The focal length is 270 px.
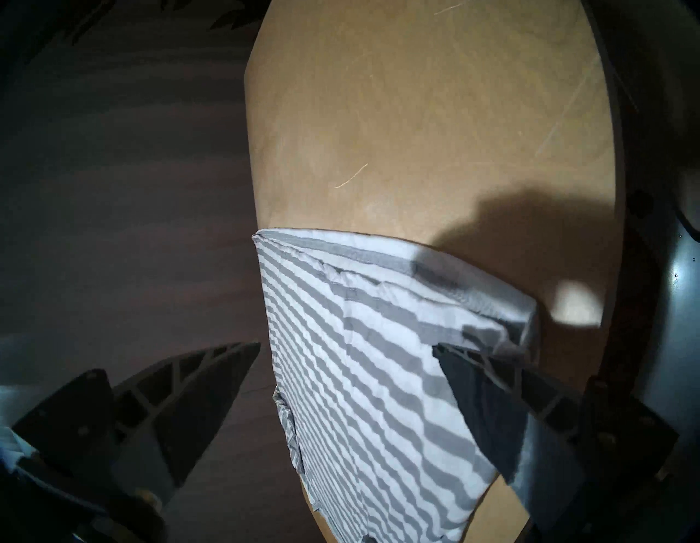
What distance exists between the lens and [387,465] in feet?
0.707

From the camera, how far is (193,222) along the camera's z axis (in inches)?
37.65

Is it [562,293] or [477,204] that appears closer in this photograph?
[562,293]

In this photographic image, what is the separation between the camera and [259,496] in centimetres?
131.9

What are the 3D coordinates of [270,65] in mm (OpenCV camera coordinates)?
(-108, -289, 341)

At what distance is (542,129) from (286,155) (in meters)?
0.300

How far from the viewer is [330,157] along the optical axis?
22.5 centimetres

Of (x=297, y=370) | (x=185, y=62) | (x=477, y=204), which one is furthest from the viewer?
(x=185, y=62)

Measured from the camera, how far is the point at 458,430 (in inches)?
5.14

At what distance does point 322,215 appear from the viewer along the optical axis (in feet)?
0.853

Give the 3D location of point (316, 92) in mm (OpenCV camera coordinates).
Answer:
(-27, -161, 227)

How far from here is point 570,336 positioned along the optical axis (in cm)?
8.3

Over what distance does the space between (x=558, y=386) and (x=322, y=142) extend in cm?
23.8

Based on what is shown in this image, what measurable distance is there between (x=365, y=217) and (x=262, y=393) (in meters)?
1.285

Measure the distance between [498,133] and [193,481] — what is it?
1755 millimetres

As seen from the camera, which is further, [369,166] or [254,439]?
[254,439]

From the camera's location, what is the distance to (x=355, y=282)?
0.210m

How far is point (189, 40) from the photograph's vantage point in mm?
794

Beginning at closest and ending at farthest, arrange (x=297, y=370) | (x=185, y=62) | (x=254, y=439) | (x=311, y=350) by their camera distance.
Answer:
(x=311, y=350) < (x=297, y=370) < (x=185, y=62) < (x=254, y=439)

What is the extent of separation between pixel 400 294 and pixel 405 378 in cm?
5.8

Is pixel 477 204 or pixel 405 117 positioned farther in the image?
pixel 405 117

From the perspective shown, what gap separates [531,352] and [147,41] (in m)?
1.326

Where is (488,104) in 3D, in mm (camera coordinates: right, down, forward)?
(57, -66, 96)
